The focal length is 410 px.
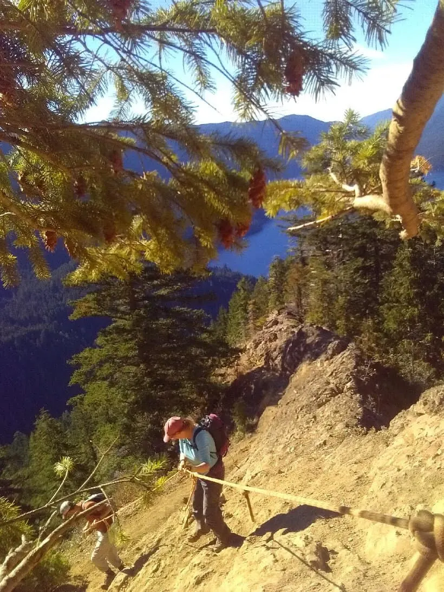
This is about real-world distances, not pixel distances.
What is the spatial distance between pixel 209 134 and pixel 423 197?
377cm

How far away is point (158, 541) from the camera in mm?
5512

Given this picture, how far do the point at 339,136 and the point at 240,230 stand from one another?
2642 mm

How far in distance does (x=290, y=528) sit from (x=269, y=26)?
13.4ft

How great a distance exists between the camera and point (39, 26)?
1.73m

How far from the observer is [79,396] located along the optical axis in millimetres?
15586

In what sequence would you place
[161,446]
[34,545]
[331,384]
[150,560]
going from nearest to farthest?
[34,545]
[150,560]
[331,384]
[161,446]

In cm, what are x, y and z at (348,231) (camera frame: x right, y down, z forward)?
(515, -262, 1655)

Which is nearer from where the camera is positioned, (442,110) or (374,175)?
(374,175)

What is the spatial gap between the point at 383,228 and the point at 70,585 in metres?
13.8

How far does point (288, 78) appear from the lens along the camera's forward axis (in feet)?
5.57

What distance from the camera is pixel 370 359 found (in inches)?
461

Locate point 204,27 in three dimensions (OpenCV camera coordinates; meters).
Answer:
(-0.08, -1.27, 1.92)

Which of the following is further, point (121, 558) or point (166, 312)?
point (166, 312)

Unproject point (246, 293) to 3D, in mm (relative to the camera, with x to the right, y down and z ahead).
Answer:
(1838, -206, 31000)

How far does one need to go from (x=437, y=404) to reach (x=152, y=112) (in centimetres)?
482

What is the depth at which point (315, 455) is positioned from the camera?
6395 mm

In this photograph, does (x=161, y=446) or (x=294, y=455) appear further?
(x=161, y=446)

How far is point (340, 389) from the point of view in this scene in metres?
8.99

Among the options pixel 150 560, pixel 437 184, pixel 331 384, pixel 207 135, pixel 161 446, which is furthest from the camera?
pixel 437 184

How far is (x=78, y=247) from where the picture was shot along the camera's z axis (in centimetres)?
242

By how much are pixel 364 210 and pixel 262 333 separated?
47.7 ft

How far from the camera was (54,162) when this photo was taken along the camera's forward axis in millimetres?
2148
